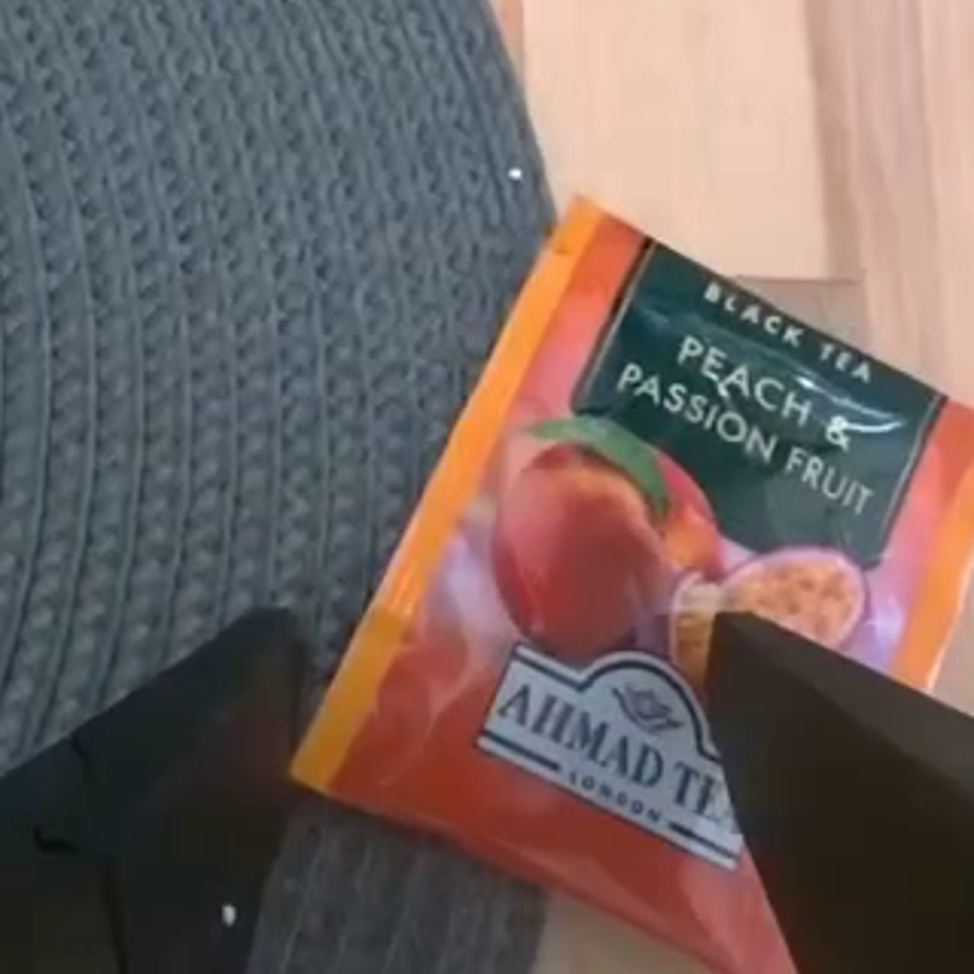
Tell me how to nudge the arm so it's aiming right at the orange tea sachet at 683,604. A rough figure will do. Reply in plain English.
Go 2 cm right and 0 cm up.
